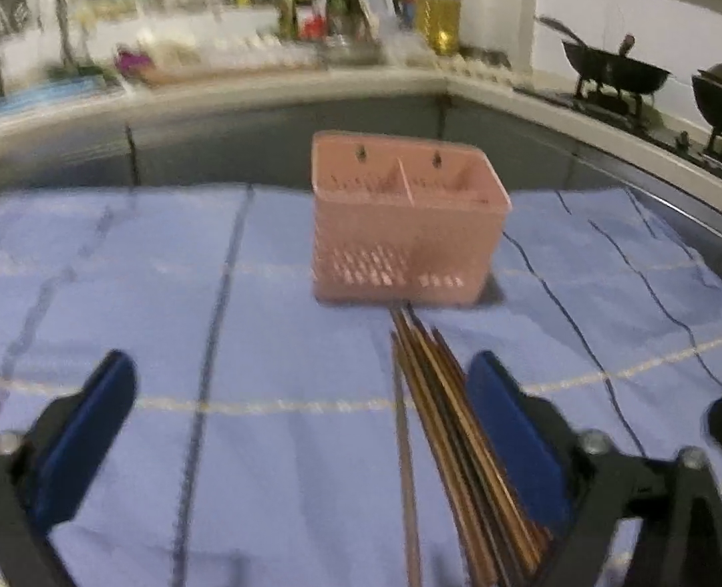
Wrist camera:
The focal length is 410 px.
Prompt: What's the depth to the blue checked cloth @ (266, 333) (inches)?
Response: 12.7 inches

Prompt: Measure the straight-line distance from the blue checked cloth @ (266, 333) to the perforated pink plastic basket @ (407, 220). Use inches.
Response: 5.6 inches

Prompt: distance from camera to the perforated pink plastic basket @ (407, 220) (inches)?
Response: 12.5 inches

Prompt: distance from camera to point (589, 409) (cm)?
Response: 29.6 centimetres

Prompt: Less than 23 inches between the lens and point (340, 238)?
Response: yes

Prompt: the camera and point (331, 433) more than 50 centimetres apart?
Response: no

